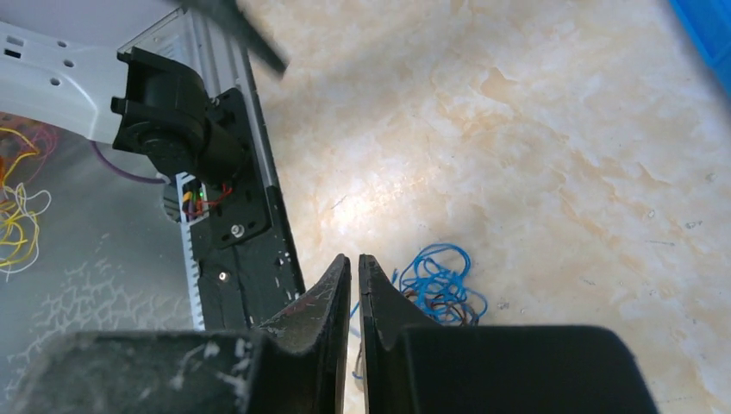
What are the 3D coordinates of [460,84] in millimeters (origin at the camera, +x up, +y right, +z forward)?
(123, 93, 364)

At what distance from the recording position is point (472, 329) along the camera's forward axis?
3.4 cm

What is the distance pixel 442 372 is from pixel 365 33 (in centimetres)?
44.8

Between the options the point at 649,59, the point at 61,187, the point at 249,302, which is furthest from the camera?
the point at 61,187

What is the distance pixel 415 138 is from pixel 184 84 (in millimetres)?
217

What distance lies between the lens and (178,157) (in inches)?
13.43

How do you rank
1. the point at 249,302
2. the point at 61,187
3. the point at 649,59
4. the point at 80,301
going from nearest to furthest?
1. the point at 649,59
2. the point at 249,302
3. the point at 80,301
4. the point at 61,187

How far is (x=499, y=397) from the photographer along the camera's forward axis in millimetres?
30

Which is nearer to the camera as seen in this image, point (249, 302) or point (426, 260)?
point (426, 260)

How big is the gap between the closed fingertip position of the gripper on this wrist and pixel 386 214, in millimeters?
208

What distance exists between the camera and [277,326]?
0.253 ft

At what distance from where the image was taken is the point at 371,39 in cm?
42.0

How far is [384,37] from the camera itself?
1.358 feet

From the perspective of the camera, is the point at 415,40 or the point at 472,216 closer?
the point at 472,216

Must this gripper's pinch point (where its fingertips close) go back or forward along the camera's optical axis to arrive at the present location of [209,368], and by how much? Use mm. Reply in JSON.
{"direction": "back", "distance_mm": 118}

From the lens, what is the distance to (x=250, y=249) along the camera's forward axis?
0.397 meters

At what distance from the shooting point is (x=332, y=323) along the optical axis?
8.3cm

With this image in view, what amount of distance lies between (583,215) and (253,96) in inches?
15.13

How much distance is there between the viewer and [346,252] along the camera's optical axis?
35.9 centimetres

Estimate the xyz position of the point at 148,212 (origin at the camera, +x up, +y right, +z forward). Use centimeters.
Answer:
(-0.4, -27.3, 46.6)

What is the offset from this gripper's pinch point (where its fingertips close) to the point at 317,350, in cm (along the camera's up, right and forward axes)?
(-0.2, -0.4, -9.0)

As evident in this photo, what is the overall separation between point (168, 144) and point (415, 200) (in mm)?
224

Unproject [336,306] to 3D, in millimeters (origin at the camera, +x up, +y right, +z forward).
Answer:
(-24, -7, 93)

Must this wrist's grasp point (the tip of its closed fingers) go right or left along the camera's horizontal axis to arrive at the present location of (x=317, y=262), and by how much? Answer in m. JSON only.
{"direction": "left", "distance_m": 0.043}

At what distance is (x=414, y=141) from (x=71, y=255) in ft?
1.562

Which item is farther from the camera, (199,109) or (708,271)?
(199,109)

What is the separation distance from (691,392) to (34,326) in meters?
0.686
